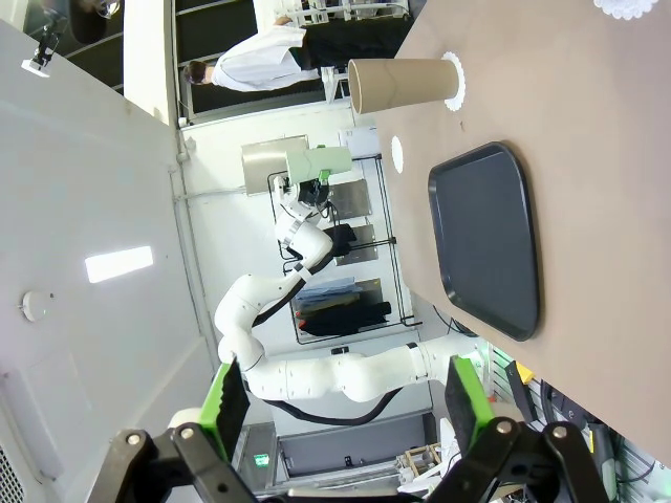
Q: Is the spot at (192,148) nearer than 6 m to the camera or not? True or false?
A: True
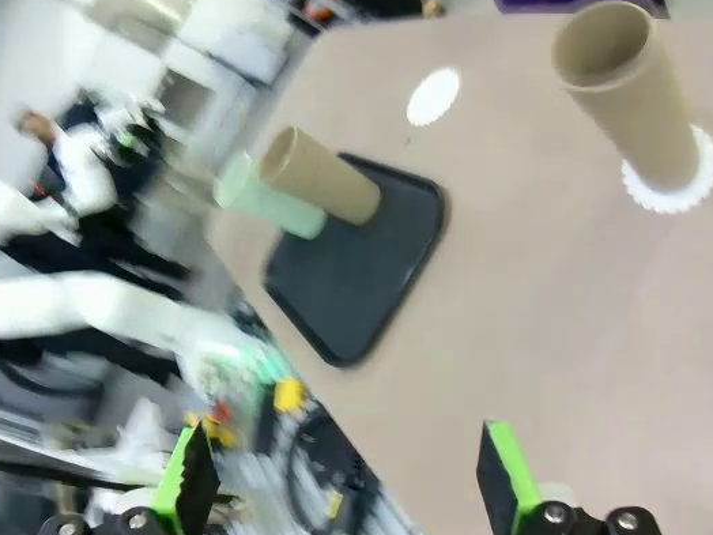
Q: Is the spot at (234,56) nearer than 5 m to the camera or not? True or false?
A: True
